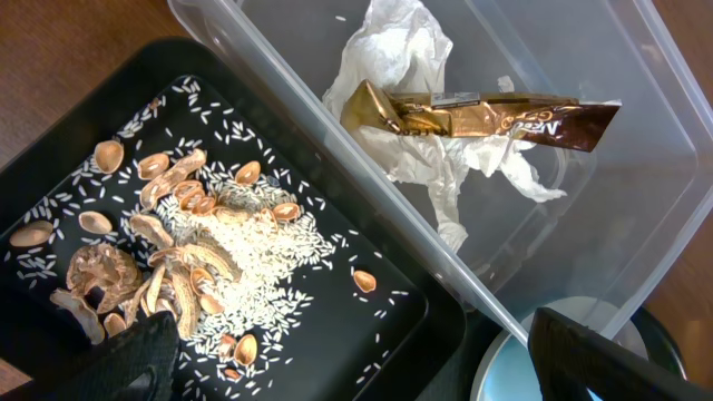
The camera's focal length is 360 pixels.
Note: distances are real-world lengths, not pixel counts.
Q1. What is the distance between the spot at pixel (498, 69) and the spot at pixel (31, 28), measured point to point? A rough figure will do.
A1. 13 inches

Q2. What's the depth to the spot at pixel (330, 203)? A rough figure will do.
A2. 10 inches

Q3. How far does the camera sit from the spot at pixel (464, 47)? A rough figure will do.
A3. 11 inches

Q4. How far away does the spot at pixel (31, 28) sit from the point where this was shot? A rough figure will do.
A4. 8 inches

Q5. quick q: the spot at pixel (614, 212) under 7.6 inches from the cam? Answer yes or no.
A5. No

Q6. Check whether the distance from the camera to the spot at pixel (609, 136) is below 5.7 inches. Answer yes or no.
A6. No

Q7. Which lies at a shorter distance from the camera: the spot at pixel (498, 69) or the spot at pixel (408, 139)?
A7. The spot at pixel (408, 139)

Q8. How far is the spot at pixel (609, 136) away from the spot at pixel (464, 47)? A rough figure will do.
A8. 5 inches

